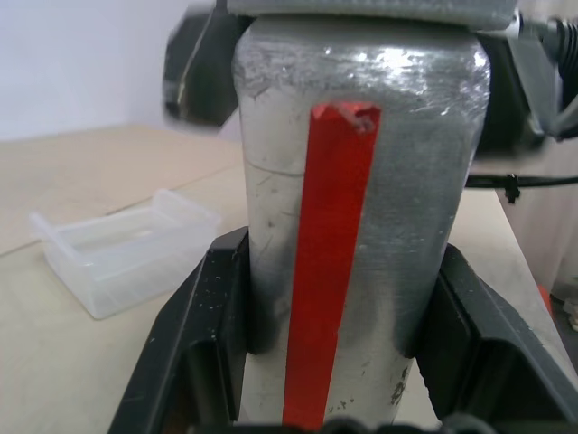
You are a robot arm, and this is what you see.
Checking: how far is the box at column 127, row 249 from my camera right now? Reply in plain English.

The camera is 205 mm from the box at column 127, row 249.

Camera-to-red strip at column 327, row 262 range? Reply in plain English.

About 62 mm from the camera.

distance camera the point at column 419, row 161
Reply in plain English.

About 57 mm.

